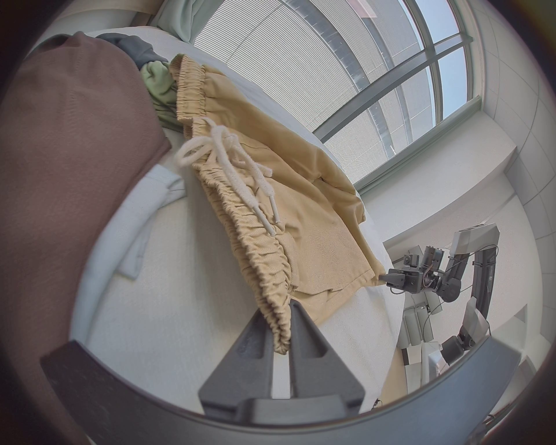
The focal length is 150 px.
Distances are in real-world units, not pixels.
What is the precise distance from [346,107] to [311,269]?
1579mm

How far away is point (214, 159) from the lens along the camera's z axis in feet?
0.320

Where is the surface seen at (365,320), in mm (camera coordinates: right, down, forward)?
(163, 180, 223)

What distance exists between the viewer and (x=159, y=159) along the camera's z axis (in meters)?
0.101

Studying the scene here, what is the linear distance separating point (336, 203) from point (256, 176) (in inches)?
8.15

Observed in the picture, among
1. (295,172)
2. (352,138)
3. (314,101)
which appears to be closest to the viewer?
(295,172)

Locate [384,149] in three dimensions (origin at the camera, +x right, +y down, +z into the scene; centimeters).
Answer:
(131.3, -90.8, 148.7)

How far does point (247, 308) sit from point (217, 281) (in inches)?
1.24

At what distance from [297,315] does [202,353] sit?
63mm

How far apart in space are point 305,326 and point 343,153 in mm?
1798

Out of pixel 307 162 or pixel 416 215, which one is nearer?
pixel 307 162

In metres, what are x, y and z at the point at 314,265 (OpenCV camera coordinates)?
(0.041, 0.047, 0.162)

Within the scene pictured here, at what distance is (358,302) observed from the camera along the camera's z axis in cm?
23.2

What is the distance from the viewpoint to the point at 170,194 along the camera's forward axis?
0.097 meters

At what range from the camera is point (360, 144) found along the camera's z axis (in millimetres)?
1413

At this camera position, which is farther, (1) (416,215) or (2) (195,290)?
(1) (416,215)

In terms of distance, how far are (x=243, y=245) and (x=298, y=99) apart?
1417 mm

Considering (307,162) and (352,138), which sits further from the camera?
(352,138)

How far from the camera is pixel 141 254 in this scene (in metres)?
0.071

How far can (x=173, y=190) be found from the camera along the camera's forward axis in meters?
0.100

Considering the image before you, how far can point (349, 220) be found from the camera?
0.282 metres

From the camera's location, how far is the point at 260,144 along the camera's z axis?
163 millimetres

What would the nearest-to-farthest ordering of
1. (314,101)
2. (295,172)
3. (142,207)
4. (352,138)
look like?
(142,207)
(295,172)
(314,101)
(352,138)
